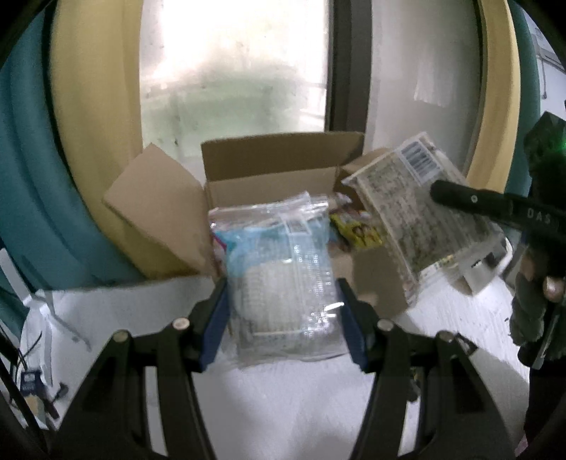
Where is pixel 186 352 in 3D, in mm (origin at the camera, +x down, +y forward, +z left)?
(45, 64, 35)

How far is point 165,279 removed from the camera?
12.93 inches

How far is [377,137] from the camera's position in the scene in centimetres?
46.9

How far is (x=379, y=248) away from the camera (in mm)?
216

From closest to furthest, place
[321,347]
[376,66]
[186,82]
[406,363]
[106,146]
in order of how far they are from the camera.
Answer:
[406,363], [321,347], [106,146], [186,82], [376,66]

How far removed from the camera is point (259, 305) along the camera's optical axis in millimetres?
96

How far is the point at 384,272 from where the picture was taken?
22.7 centimetres

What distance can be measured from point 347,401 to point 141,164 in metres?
0.362

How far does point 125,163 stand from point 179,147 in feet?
0.565

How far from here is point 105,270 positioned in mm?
263

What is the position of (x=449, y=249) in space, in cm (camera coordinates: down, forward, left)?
(1.6, 12.9, -12.8)

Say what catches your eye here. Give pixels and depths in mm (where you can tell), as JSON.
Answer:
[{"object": "clear blue-tinted packet", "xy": [283, 283]}, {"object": "open cardboard box", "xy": [268, 166], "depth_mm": 352}]

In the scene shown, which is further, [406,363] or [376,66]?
[376,66]

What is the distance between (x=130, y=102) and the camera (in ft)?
0.532

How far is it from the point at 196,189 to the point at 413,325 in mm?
397

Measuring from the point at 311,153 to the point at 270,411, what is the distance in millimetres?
377

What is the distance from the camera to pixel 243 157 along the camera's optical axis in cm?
30.9

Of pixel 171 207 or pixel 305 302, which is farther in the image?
pixel 171 207
